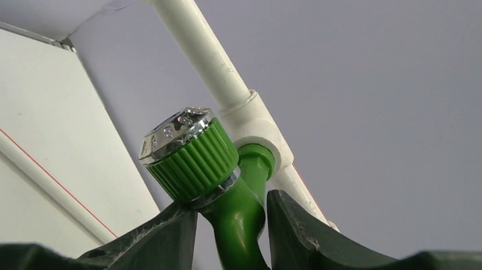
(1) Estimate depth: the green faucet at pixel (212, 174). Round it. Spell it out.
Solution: Twelve centimetres.
